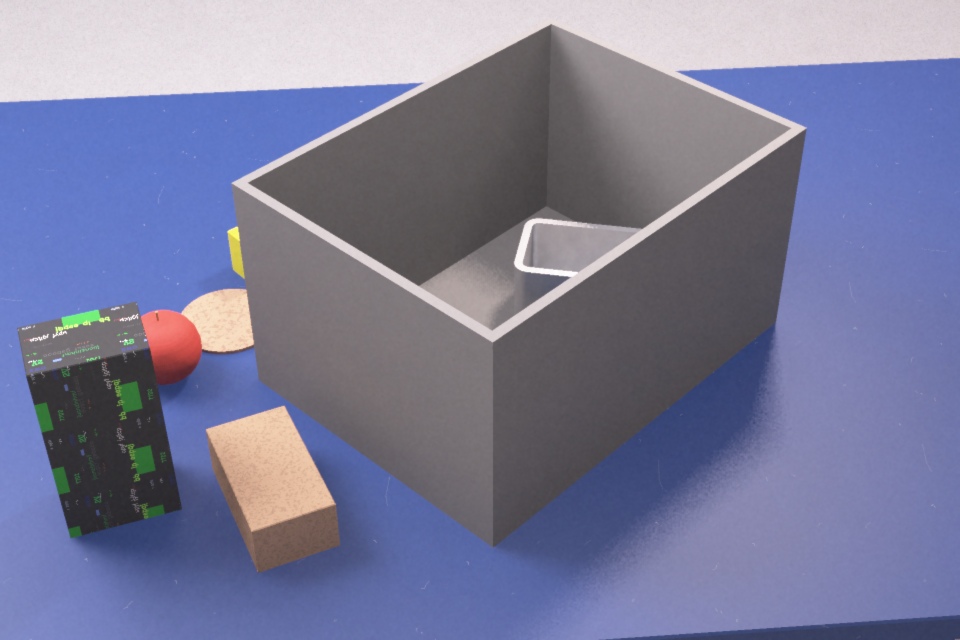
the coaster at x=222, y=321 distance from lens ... 1.41 meters
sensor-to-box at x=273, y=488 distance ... 1.17 meters
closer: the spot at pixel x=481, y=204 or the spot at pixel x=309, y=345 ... the spot at pixel x=309, y=345
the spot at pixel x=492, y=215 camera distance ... 1.49 meters
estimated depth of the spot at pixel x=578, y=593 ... 1.15 meters
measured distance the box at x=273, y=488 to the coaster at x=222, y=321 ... 0.29 meters
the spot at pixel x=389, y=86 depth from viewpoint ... 1.76 meters
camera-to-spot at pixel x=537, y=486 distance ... 1.20 meters
